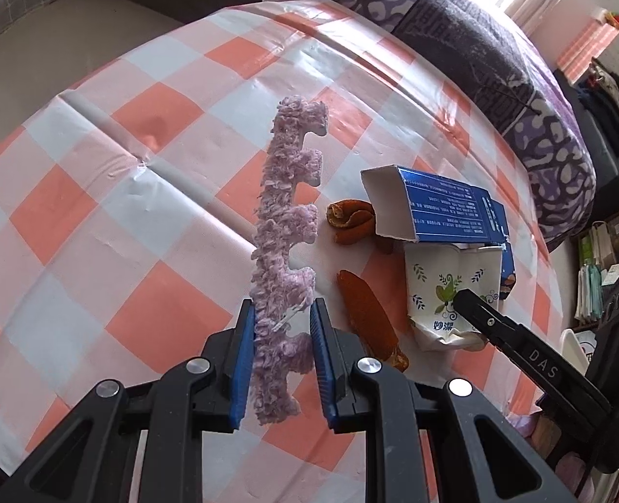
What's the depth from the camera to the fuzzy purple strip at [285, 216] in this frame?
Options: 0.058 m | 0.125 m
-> 0.125 m
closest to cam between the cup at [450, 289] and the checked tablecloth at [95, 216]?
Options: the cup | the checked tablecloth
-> the checked tablecloth
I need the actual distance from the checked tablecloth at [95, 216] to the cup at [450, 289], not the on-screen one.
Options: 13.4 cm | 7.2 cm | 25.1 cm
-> 25.1 cm
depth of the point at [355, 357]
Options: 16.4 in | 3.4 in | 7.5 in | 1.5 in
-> 3.4 in
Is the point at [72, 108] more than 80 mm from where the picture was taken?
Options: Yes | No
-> Yes
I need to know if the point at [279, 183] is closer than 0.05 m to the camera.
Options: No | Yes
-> No
